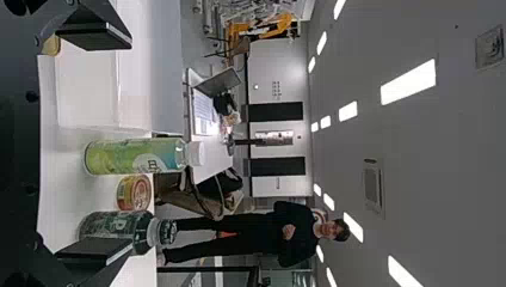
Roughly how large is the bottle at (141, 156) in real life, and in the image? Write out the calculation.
Actual span ≈ 17.9 cm
Edge pixels: (85, 158), (203, 154)
Span in pixels = √((203 - 85)² + (158 - 154)²) = 118 px
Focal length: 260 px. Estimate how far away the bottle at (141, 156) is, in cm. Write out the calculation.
Distance from the camera = focal length × actual span / span in pixels = 260 × 17.9 / 118 = 39.4 cm
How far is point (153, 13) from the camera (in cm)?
61.8
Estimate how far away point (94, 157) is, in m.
0.392
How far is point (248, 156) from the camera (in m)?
8.993
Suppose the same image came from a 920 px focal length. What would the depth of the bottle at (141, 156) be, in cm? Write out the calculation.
Distance from the camera = focal length × actual span / span in pixels = 920 × 17.9 / 118 = 139.6 cm
